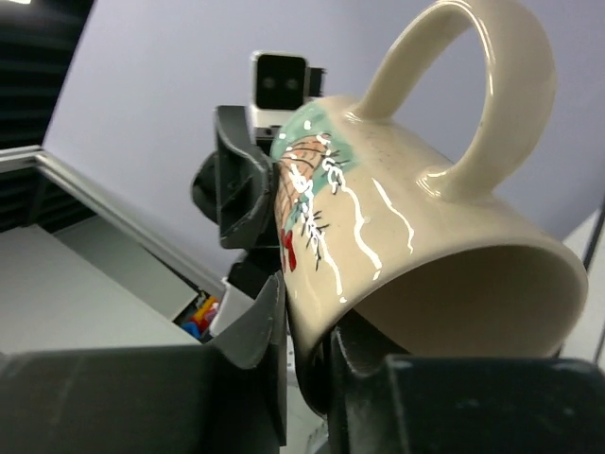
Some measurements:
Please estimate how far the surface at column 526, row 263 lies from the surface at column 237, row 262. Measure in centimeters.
32.1 centimeters

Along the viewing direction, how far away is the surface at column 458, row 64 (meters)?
0.578 meters

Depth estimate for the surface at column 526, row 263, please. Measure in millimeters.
127 millimeters

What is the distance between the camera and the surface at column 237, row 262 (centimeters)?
40.8 centimeters

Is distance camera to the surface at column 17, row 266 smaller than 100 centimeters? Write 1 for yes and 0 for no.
0

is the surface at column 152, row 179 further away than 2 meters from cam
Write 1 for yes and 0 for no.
0

